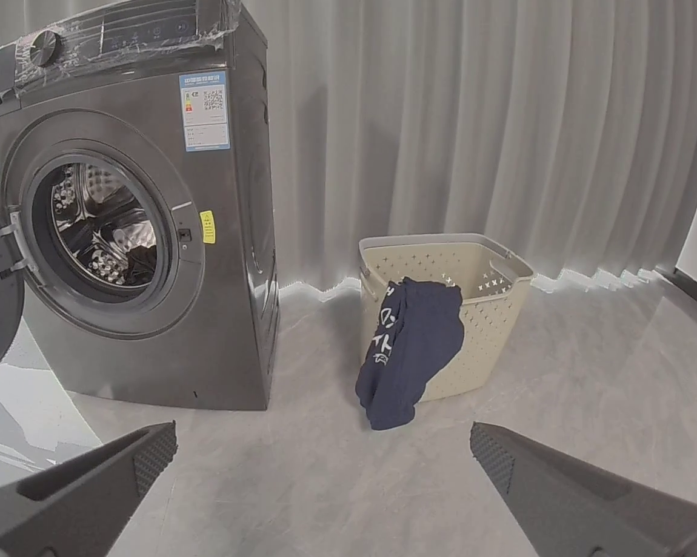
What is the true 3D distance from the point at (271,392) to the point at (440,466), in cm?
It comes to 44.4 cm.

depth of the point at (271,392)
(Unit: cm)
Estimated at 77.6 cm.

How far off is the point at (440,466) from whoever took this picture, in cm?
62.2 cm, roughly.

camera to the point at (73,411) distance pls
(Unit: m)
Roughly 0.611 m.

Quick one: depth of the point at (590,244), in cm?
Its depth is about 127.9 cm.

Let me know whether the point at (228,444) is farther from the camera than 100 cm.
no

